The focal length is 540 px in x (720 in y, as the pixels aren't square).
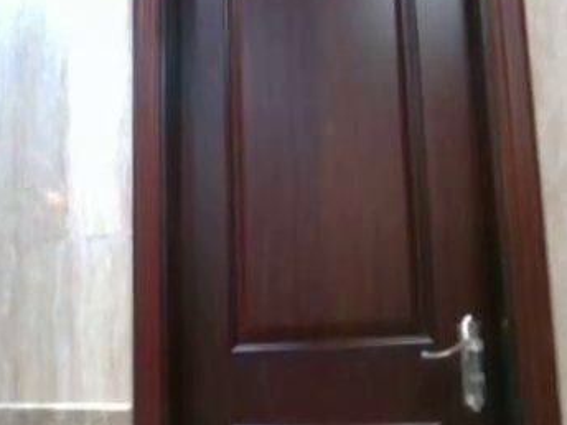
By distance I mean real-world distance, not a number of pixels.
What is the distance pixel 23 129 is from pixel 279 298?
688 mm

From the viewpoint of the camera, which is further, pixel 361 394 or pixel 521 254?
pixel 361 394

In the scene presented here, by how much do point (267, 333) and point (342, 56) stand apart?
1.682ft

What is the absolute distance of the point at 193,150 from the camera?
128.8 centimetres

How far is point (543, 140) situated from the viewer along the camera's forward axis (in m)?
1.114

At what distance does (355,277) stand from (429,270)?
154 millimetres

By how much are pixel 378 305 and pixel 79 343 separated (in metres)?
0.655

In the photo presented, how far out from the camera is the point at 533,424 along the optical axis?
1.000 m

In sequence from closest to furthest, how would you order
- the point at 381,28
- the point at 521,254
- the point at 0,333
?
the point at 521,254 → the point at 0,333 → the point at 381,28

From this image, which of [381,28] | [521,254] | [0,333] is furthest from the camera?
[381,28]

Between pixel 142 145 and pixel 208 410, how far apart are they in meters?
0.470

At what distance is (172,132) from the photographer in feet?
4.047

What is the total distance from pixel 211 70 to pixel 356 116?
361mm

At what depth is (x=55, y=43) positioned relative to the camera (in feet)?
4.177

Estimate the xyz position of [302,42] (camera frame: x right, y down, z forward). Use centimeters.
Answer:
(4.0, -30.1, 131.3)

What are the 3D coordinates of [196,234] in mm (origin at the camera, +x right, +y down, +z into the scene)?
(-205, 40, 1245)

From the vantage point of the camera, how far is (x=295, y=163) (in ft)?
4.124

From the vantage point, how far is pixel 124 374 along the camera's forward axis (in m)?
1.093

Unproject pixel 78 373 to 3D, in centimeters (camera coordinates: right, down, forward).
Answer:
(-44.8, 26.3, 110.2)

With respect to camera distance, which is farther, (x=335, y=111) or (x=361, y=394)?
(x=335, y=111)

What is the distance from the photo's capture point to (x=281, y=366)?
1169mm

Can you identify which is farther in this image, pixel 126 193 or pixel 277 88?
pixel 277 88

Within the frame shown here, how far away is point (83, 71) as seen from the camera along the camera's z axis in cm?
125.0
